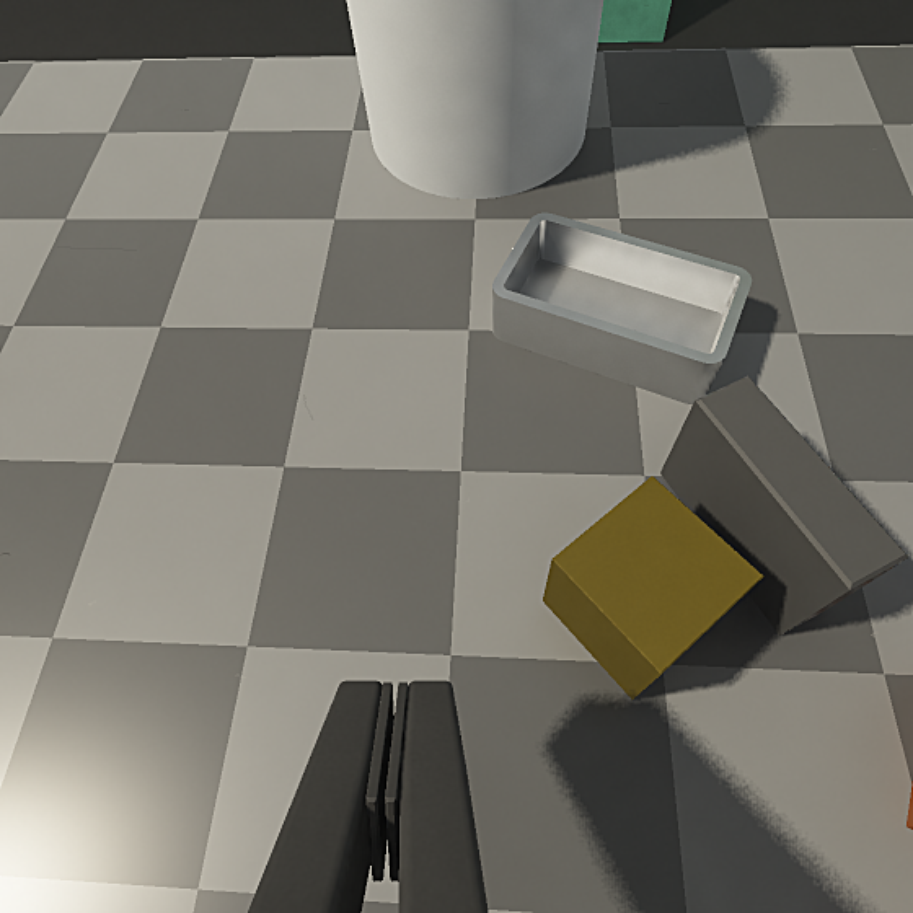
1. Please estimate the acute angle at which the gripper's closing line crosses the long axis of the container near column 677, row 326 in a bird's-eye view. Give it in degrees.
26
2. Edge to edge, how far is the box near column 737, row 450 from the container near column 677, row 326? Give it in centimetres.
1.7
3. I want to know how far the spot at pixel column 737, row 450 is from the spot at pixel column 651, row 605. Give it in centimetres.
4.0
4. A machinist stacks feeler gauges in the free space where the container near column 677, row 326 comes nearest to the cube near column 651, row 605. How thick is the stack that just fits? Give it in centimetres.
4.5
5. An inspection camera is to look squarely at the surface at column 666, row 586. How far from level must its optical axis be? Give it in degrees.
90
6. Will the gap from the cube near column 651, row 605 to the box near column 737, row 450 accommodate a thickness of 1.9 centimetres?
no
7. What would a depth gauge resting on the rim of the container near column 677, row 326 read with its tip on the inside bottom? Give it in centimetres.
1.6
